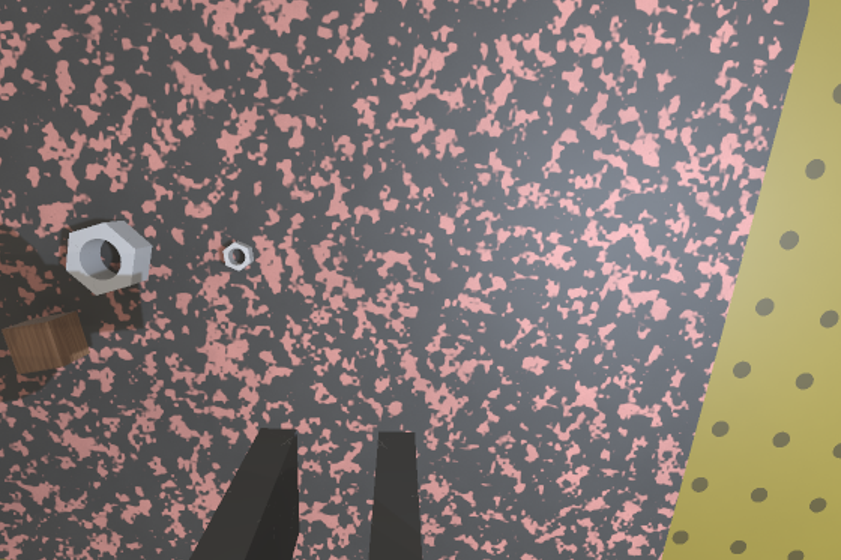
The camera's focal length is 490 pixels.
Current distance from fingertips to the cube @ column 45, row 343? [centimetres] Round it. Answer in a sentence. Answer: I estimate 22 centimetres.
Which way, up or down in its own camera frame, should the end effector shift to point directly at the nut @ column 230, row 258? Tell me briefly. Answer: Direction: up.
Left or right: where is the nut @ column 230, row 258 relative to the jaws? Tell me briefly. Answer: Left for the nut @ column 230, row 258.
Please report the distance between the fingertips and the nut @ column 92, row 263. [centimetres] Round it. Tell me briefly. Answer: Approximately 22 centimetres.
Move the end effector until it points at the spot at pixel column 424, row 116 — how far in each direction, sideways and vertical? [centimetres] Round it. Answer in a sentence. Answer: Adjust 2 centimetres to the right and 8 centimetres up.
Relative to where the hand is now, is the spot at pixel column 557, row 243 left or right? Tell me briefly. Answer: Right, judging by the image.
